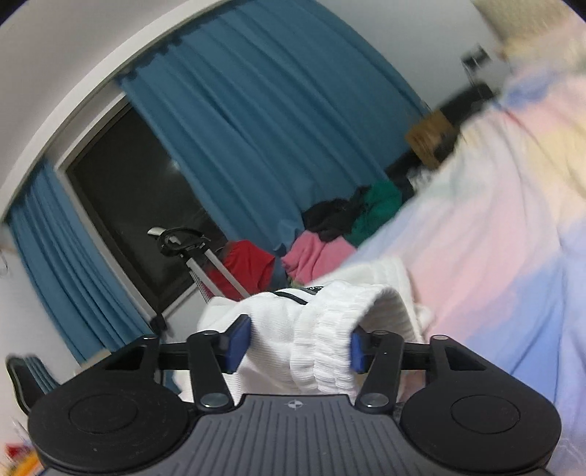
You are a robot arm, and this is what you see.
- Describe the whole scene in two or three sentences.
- A gripper with bluish-purple pads is at a bunched white garment in a room seen at a tilt. Behind it are a dark window with long blue curtains and a heap of red, pink, green and dark fabric. A surface covered in pastel pink, blue and cream fabric fills the right side.
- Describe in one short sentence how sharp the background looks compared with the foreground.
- The background is softer and blurrier than the gripper and the white fabric in the foreground.
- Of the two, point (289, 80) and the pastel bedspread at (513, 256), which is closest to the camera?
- the pastel bedspread at (513, 256)
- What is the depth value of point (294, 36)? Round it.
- 5 ft
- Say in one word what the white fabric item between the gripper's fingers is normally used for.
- Wearing
